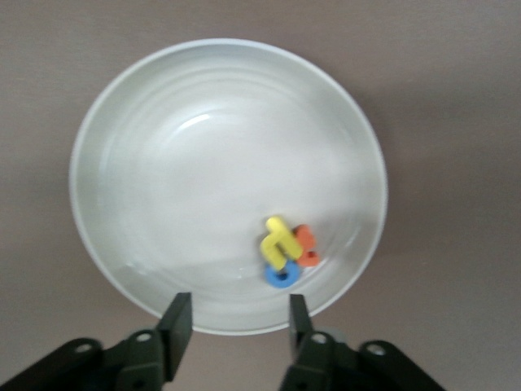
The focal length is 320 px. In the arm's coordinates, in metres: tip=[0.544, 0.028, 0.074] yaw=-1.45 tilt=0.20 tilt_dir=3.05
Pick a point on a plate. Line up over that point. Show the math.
Plate: at (217, 136)
Spot straight below the gripper: (250, 248)
Gap right in the picture: about -0.019 m
Gap up in the picture: about 0.082 m
Picture right, in the arm's axes = (cos(yaw), sin(yaw)) = (cos(-1.45), sin(-1.45)) = (0.121, -0.993)
Picture up, in the arm's axes = (-sin(yaw), cos(yaw)) = (0.993, 0.121)
Move = gap right * picture right + gap up * picture up = -0.019 * (0.121, -0.993) + 0.082 * (0.993, 0.121) = (0.079, 0.029) m
Target = tip + move = (0.544, 0.028) + (0.079, 0.029) = (0.623, 0.057) m
Distance to move = sqrt(0.079^2 + 0.029^2) = 0.084 m
Lined up to begin with (within 0.02 m)? 0.084 >= 0.02, so no
